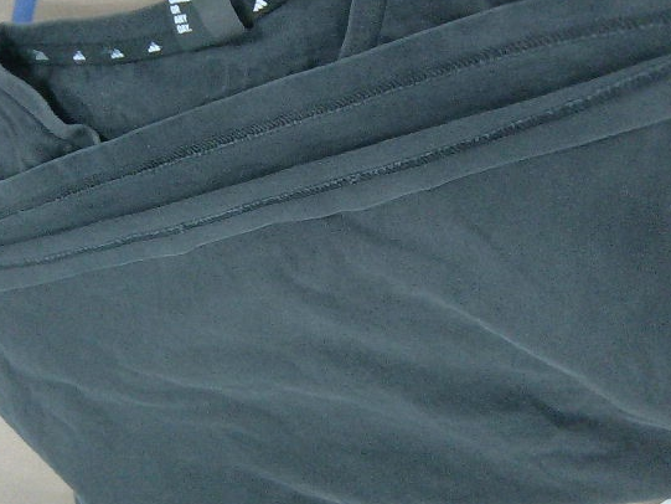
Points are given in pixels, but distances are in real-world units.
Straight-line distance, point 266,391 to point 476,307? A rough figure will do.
15 centimeters
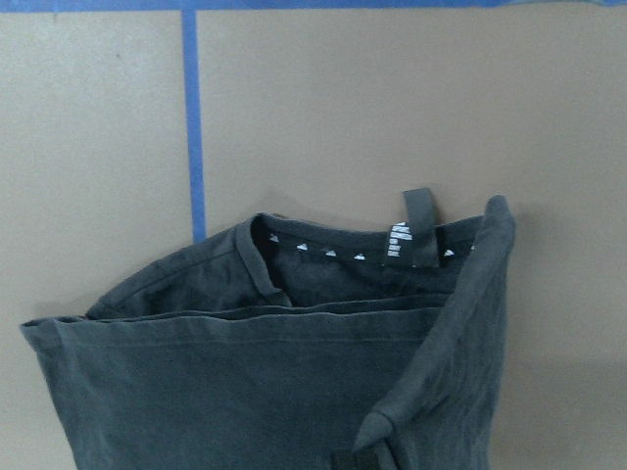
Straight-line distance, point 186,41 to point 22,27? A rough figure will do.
12 centimeters
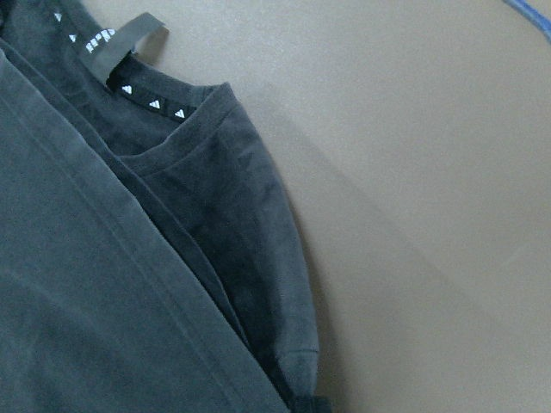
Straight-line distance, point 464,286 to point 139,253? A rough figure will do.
17 centimeters
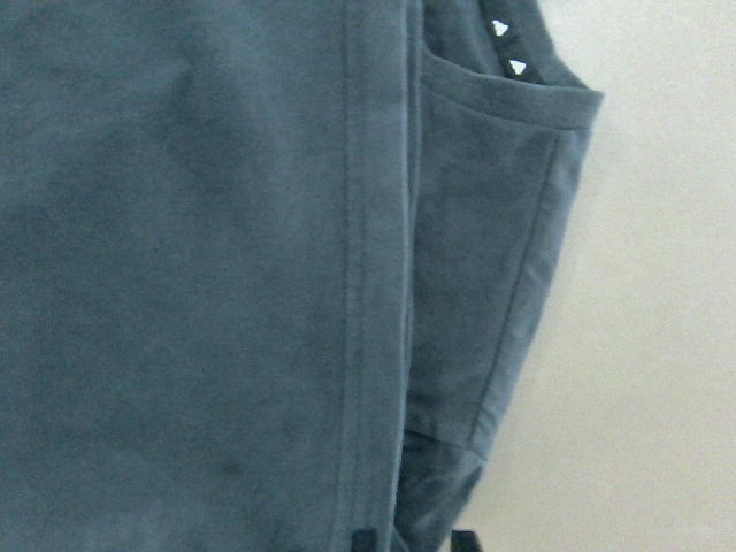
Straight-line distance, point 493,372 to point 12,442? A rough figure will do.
16 centimeters
